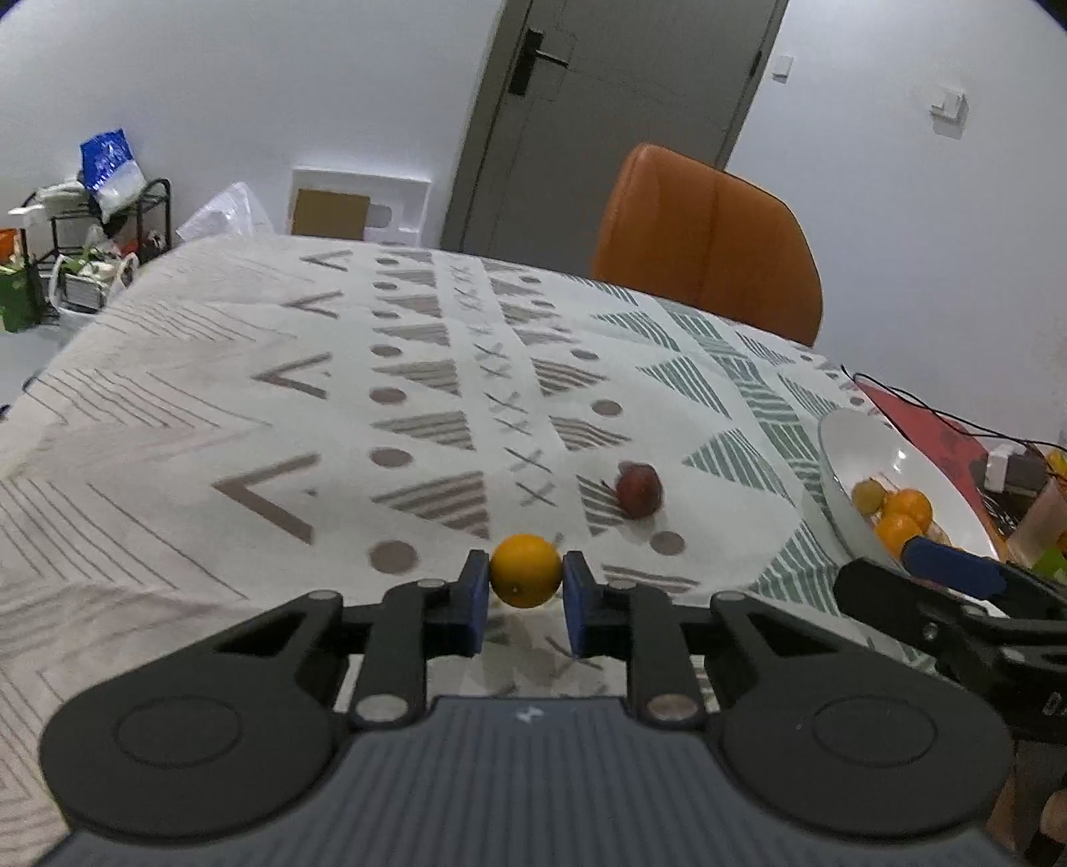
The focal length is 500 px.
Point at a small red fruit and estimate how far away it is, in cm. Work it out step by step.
Pixel: (639, 489)
Endpoints: (639, 463), (639, 518)
Apparent span = 518 - 463 = 55 px
Real span ≈ 2.6 cm
Distance from the camera = focal length × real span / apparent span = 500 × 2.6 / 55 = 23.6 cm
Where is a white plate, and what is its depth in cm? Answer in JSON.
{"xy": [857, 447], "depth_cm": 32.1}
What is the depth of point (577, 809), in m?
0.042
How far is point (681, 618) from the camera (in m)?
0.095
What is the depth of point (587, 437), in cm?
26.3
